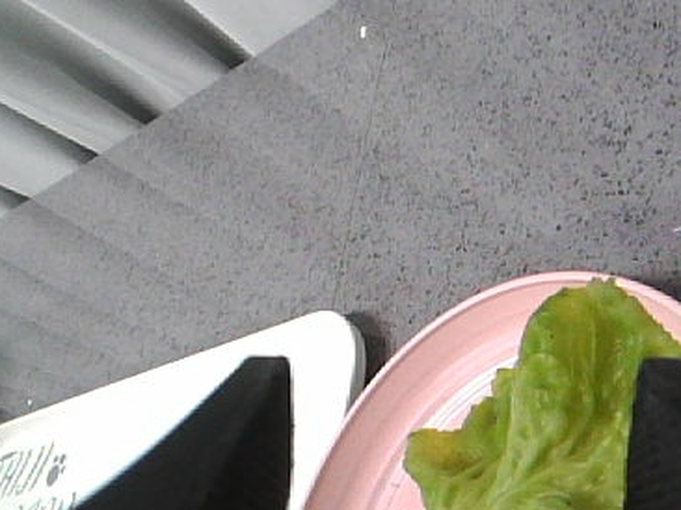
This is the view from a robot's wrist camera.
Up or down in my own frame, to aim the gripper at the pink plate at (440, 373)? Down
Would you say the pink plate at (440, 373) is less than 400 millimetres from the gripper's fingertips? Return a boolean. True
